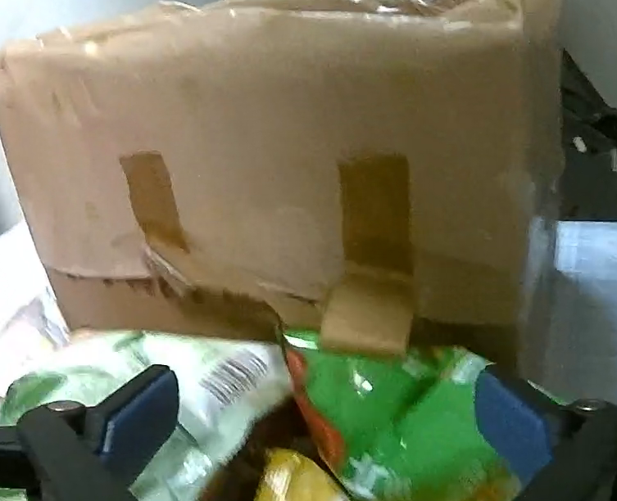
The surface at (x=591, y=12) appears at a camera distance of 134.3 cm.
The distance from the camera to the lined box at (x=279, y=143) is 24.5 cm.
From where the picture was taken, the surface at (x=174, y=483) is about 22.4 cm away.
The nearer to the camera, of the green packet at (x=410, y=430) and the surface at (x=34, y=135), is the green packet at (x=410, y=430).
